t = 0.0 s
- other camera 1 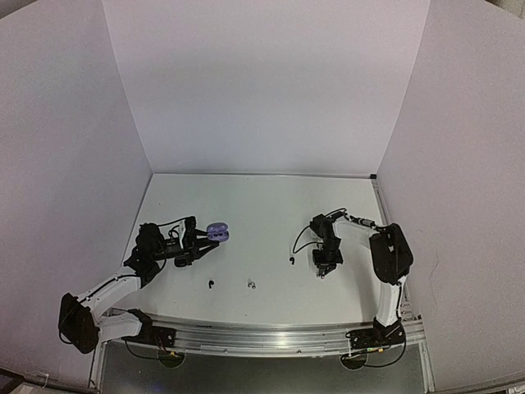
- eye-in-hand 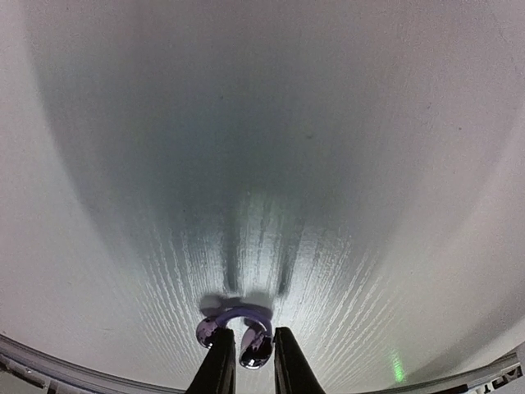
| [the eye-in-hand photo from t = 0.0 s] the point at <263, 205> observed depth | 0.06 m |
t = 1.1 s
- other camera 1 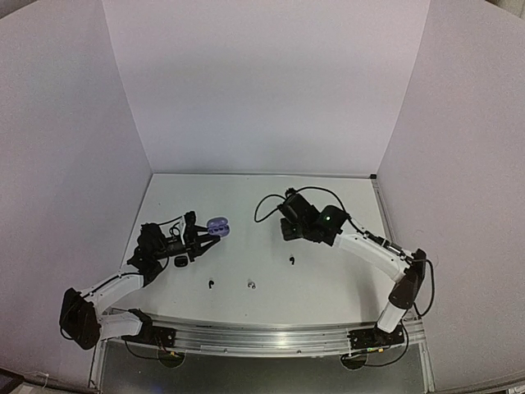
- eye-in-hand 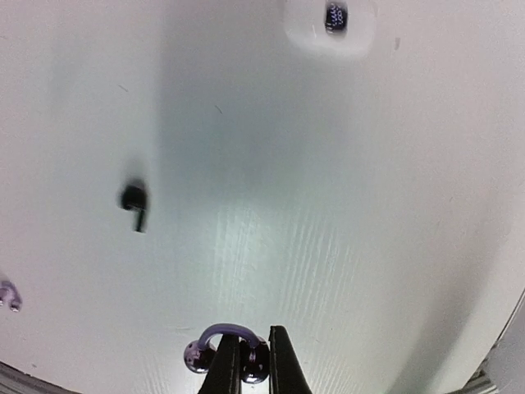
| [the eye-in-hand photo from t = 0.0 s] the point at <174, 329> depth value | 0.12 m |
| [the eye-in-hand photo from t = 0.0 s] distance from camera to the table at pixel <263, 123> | 0.05 m |
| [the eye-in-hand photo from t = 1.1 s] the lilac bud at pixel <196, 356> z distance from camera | 0.09 m |
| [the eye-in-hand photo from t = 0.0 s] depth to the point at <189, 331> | 0.12 m |
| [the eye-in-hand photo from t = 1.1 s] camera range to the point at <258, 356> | 0.09 m |
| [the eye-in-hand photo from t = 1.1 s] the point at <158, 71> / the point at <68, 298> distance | 0.20 m |
